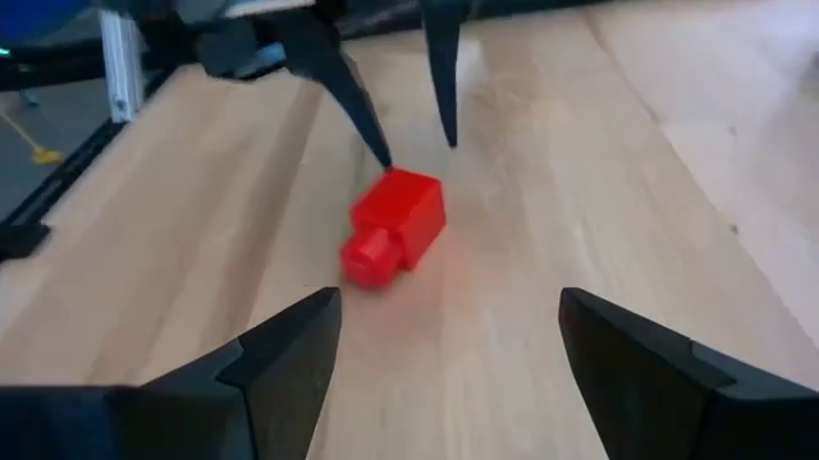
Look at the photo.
> Give me the width of the red block at (397, 215), please. (in centimeters) Answer in JSON.
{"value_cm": 4.0}
> Can you estimate how long the red block at (397, 215) is, in centimeters? Answer in JSON.
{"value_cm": 6.2}
> Need depth of the red block at (397, 215) from the camera. (in centimeters) Answer in JSON.
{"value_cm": 19.2}
